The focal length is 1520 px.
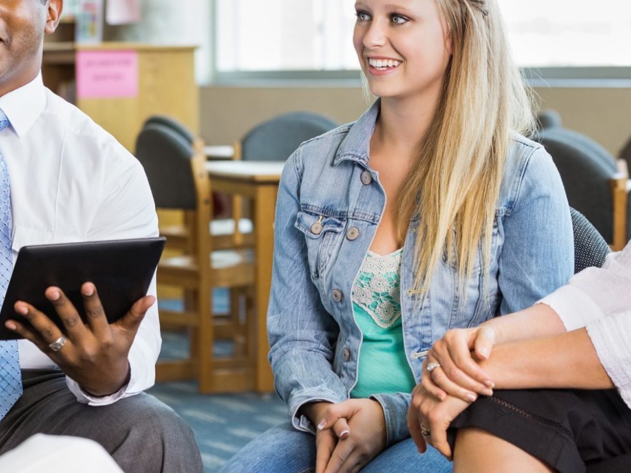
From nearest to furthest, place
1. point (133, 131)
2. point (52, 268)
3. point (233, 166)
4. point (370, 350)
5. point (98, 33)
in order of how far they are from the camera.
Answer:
point (52, 268) → point (370, 350) → point (233, 166) → point (133, 131) → point (98, 33)

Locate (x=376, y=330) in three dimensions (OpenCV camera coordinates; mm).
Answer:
(91, 143, 2332)

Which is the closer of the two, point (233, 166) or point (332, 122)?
point (233, 166)

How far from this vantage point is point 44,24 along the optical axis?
2.64m

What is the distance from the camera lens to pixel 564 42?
28.7 ft

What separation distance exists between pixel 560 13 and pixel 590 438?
697 centimetres

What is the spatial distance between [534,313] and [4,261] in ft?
2.75

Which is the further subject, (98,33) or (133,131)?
(98,33)

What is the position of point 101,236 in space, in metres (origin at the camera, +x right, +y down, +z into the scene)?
(-0.35, 0.00, 2.48)

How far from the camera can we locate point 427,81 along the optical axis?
2.38 m

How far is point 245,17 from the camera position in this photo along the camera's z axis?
11.1m

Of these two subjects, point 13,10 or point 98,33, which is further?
point 98,33

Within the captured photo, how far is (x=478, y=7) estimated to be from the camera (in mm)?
2382

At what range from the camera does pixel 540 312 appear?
2148 millimetres

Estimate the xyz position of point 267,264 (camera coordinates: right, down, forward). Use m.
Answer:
(-0.17, 0.10, 5.28)

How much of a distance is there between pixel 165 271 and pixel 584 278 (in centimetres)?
362

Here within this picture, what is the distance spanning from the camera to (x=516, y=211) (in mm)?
2334

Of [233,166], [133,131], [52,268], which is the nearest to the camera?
[52,268]

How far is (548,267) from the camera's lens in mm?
2321

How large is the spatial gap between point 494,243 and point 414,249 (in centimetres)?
12

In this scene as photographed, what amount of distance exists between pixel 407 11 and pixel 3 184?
70cm

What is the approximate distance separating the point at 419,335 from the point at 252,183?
9.94 ft

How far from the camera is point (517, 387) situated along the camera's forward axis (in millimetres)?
1980
